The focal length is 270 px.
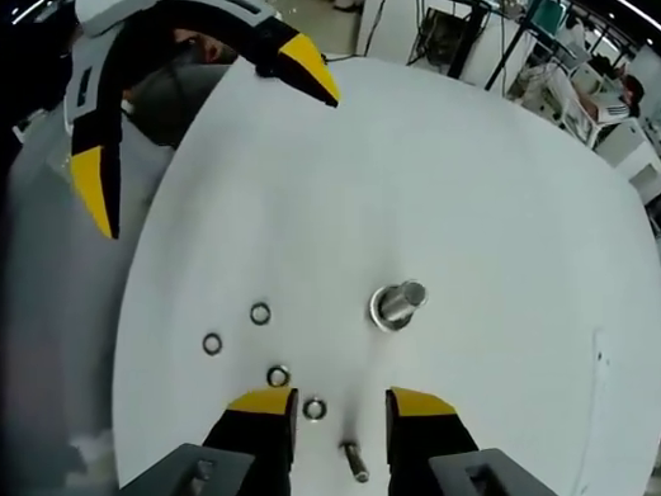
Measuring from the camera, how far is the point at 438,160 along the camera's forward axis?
291mm

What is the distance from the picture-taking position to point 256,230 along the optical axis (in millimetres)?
238

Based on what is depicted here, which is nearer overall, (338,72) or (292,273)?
(292,273)

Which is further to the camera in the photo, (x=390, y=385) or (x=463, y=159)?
(x=463, y=159)

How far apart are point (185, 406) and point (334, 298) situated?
0.16m

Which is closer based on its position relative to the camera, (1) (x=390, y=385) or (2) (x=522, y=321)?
(1) (x=390, y=385)

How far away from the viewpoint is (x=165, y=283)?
0.21 metres

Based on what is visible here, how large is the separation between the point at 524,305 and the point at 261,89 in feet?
1.40

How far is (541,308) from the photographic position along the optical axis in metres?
0.23

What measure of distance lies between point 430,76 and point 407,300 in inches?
16.75

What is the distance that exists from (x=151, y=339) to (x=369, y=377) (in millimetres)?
192

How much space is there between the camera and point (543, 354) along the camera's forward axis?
0.21 meters

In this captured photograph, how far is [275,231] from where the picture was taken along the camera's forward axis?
0.24 metres

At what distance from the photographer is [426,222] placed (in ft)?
0.83

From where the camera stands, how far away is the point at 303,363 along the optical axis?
0.640 ft

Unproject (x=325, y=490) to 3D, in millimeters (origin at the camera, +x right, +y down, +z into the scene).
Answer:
(-4, 194, 151)

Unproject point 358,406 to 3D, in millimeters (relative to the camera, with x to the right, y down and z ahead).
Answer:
(22, 123, 184)
